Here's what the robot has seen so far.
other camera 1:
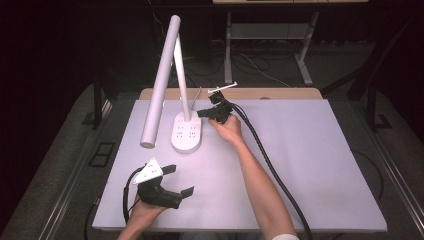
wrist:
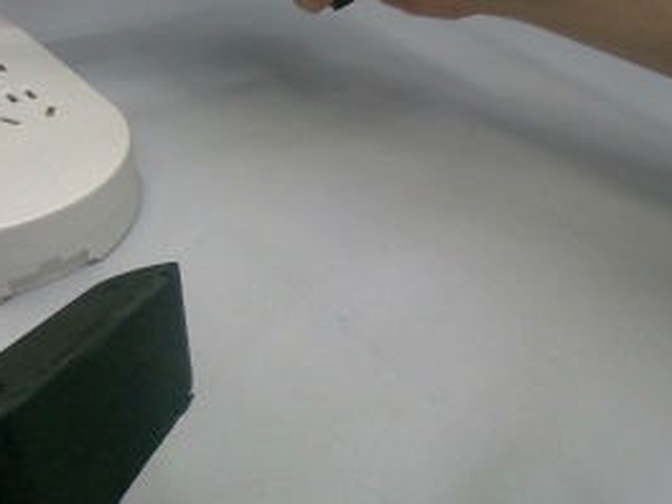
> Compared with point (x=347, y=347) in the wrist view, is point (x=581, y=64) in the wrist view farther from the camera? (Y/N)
Y
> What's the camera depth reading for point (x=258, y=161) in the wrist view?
26.0 cm
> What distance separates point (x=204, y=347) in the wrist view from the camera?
18.2 cm
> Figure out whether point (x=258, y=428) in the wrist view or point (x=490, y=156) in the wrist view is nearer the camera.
point (x=258, y=428) in the wrist view
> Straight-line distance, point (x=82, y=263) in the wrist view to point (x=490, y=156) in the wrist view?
19.9 cm
